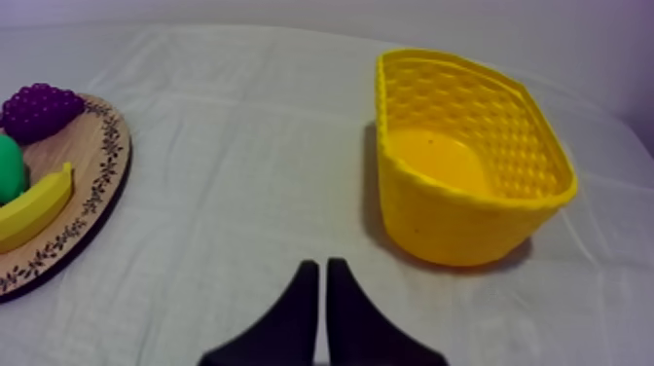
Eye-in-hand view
(1) Please determine how far apart the surface at (83,317) and the basket near (468,156) are. Reply in plain English.
Solution: Estimated: 42.3 centimetres.
(2) How far into the scene is the surface at (174,34), counting from the camera? Reply in plain English.
Solution: The surface at (174,34) sits about 54.3 centimetres away.
(3) how far is it the board near (87,185) to the surface at (123,116)
Reply in plain English.
Solution: I'd say 11.9 centimetres.
(4) Estimate the depth separation of the basket near (468,156) relative to the board near (87,185). Reply in plain English.
Solution: About 12.6 centimetres.
(5) does the surface at (576,34) sit closer to the lens than the surface at (123,116) does
Solution: No.
(6) Assess if the surface at (360,78) is at a larger distance from the camera than the surface at (553,231).
Solution: Yes.
